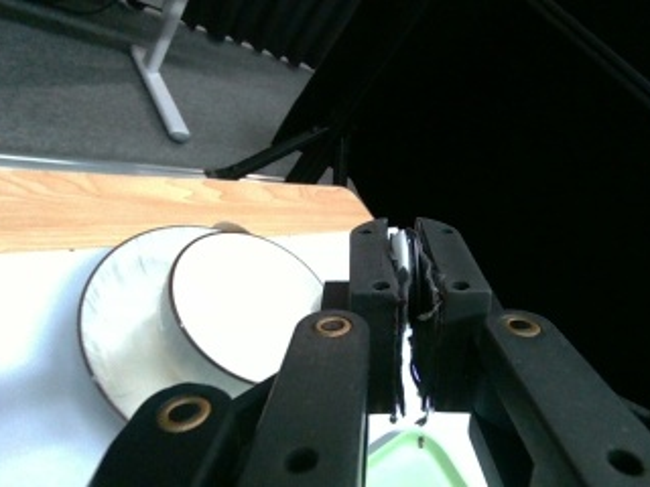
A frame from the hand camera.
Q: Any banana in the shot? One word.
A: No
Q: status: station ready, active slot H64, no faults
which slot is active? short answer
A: Slot H64
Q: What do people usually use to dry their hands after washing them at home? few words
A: A hand towel
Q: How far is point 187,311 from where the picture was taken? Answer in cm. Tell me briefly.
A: The camera is separated from point 187,311 by 24.6 cm.
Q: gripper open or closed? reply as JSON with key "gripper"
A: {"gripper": "closed"}
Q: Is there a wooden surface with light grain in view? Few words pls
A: Yes, there is
